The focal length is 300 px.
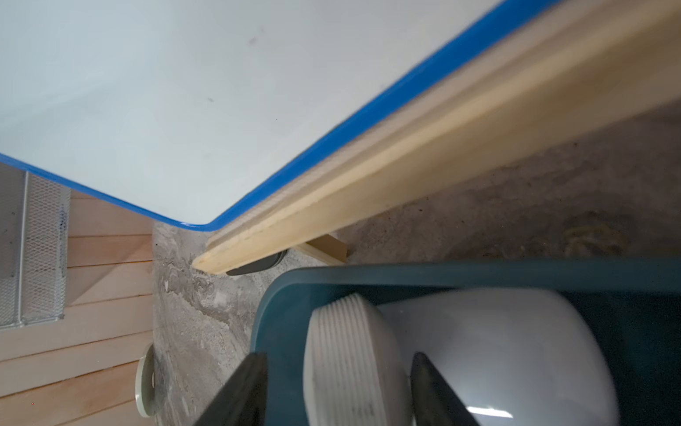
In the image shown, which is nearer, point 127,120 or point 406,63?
point 406,63

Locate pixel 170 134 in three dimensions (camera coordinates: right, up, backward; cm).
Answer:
(-5.5, 2.4, -9.4)

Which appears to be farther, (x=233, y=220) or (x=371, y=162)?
(x=233, y=220)

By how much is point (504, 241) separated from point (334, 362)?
0.264 ft

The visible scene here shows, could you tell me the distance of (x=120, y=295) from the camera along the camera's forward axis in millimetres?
598

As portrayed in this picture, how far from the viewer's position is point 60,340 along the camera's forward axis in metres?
0.54

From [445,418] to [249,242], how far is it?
0.267 feet

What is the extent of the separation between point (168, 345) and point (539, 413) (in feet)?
1.83

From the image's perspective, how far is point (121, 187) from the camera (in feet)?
0.41

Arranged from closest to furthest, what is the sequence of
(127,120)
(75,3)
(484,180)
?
1. (75,3)
2. (127,120)
3. (484,180)

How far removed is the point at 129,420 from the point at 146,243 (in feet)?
1.05

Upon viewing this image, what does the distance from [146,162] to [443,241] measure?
0.13 metres

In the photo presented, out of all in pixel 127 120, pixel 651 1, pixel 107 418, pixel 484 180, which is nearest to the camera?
pixel 651 1

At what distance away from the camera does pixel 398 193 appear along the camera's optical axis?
0.07m

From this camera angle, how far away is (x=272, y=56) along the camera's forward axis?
2.56 inches

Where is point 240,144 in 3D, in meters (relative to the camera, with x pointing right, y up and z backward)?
(-0.033, 0.021, -0.094)

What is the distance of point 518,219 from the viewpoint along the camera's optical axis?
4.62 inches

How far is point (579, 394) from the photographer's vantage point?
9.9 centimetres

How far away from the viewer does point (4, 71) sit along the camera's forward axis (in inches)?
3.07

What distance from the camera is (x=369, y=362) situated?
9.4 centimetres

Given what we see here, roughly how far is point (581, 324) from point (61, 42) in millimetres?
167

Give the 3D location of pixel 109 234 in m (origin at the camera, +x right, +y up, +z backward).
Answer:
(-0.469, -0.039, -0.595)

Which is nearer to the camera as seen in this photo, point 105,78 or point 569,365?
point 105,78
